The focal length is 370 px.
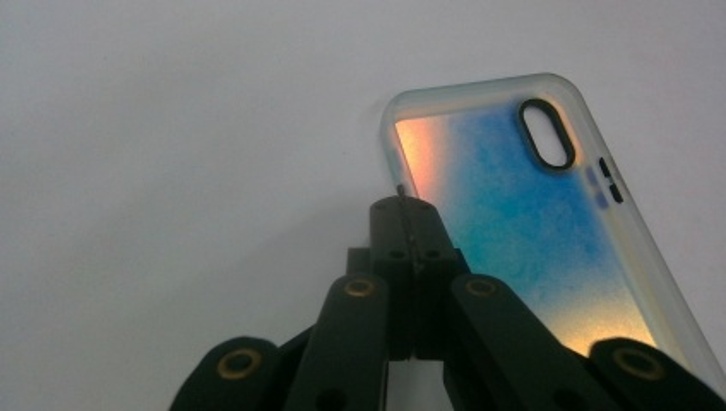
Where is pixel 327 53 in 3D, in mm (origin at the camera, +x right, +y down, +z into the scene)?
(-13, -56, 136)

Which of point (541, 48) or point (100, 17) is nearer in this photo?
point (100, 17)

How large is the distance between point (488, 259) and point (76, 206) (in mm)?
122

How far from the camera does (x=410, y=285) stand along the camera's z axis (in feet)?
0.250

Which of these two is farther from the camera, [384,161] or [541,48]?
[541,48]

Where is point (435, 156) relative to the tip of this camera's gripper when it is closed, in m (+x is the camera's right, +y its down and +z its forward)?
(0.015, -0.024, 0.013)

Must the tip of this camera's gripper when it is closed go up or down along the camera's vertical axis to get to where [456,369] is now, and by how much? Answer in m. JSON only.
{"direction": "down", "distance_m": 0.024}

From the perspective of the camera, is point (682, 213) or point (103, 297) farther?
point (682, 213)

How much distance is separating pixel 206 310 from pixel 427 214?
0.210 feet

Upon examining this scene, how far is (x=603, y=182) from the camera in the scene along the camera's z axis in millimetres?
134

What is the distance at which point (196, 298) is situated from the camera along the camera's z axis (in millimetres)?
100

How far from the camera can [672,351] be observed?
113 millimetres

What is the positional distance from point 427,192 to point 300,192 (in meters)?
0.041

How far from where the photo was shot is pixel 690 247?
5.08 inches

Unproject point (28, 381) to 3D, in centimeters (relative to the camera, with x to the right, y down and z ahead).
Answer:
(-8.0, 4.2, 8.9)

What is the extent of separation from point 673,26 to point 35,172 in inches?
10.11

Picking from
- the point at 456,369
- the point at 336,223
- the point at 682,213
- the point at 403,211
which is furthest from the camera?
the point at 682,213

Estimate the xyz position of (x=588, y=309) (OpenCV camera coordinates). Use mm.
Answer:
(70, 32, 116)

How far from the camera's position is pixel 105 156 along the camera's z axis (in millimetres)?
110

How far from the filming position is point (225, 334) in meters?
0.098

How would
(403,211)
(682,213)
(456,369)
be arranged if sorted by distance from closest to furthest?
(456,369)
(403,211)
(682,213)

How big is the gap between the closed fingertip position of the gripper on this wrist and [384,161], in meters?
0.024

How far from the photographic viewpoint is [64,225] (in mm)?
102

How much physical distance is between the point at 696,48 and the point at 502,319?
0.188 meters

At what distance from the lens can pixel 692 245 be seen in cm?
13.0

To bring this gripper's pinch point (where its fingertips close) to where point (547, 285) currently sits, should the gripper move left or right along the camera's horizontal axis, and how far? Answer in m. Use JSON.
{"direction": "right", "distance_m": 0.048}
